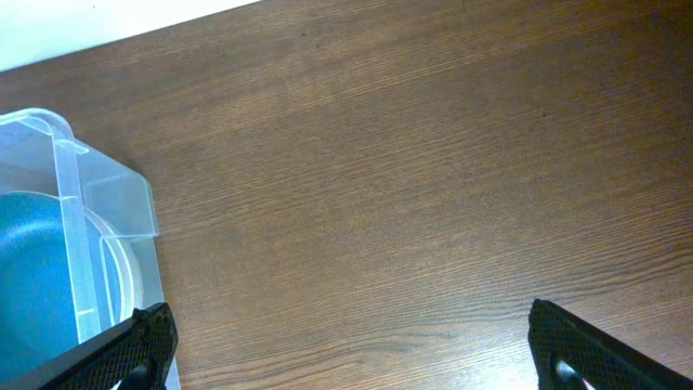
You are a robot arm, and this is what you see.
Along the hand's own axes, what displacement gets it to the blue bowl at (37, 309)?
11.8 inches to the left, 6.8 inches down and 7.4 inches forward
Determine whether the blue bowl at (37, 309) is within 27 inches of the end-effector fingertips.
Yes
